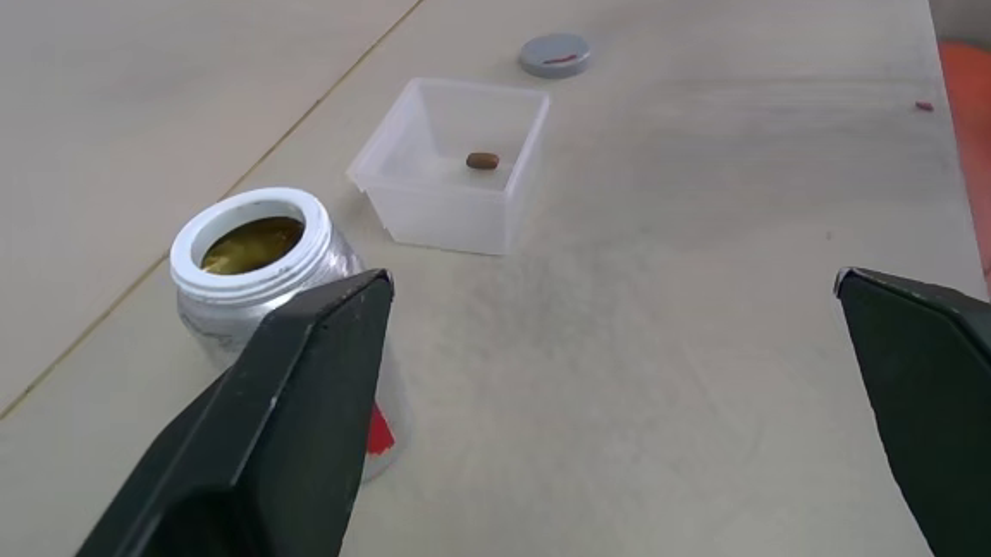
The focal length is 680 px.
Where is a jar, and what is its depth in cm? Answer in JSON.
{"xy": [224, 306], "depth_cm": 19.3}
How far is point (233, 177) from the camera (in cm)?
37.9
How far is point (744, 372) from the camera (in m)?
0.272
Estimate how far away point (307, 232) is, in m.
0.203
